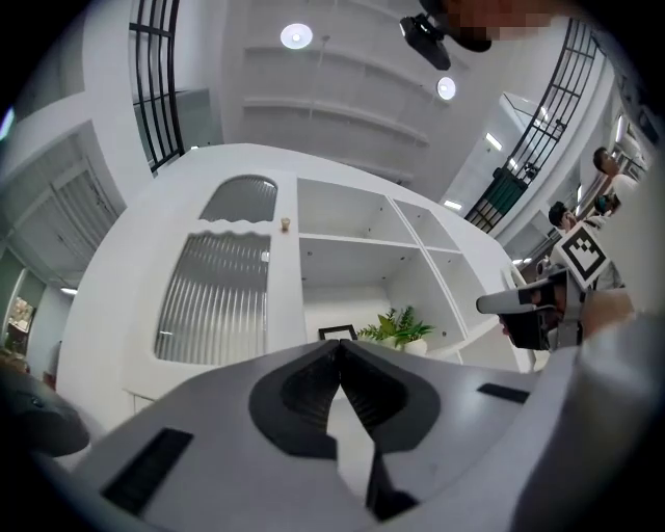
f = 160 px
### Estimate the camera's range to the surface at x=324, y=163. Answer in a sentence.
The estimated depth of the surface at x=324, y=163 from the camera is 1450 millimeters.

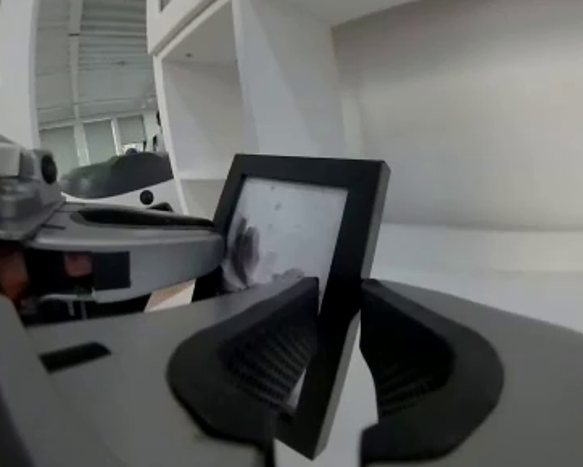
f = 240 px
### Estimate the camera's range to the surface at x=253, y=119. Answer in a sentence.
The estimated depth of the surface at x=253, y=119 from the camera is 278 millimeters.

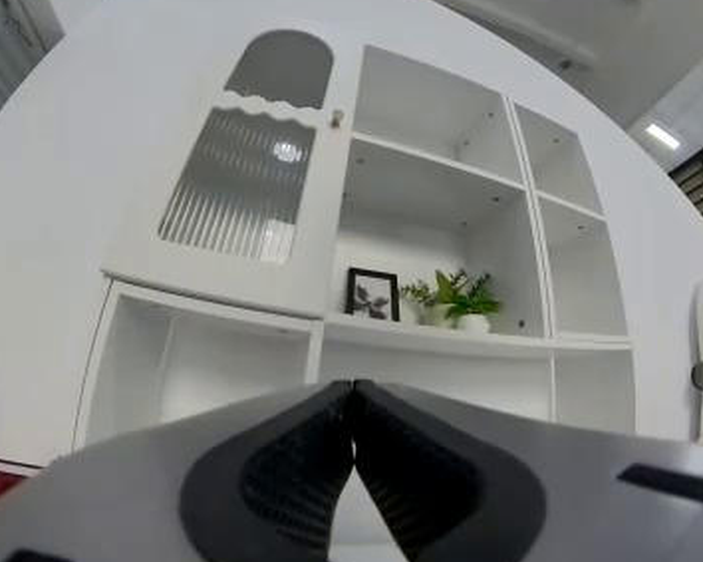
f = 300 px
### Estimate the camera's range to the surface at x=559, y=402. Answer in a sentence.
The estimated depth of the surface at x=559, y=402 from the camera is 704 millimeters.

